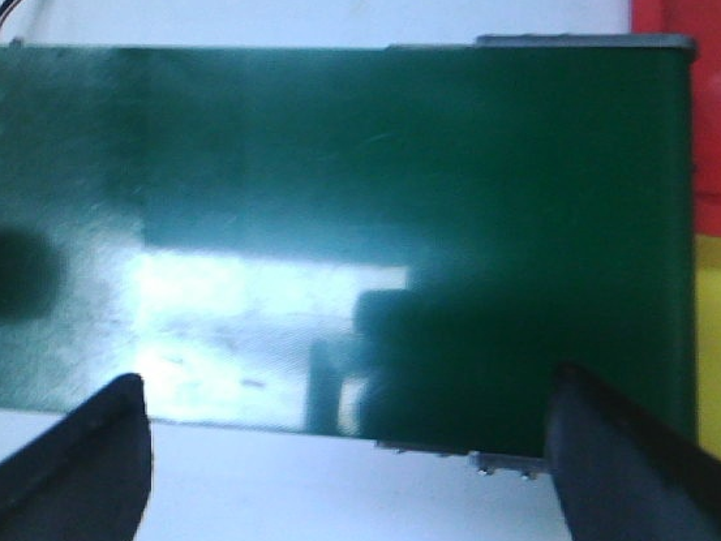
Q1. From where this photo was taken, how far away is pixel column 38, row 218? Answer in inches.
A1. approximately 9.6 inches

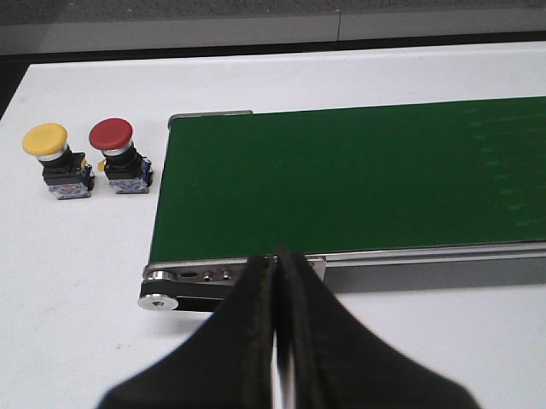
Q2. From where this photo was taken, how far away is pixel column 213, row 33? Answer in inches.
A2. approximately 21.6 inches

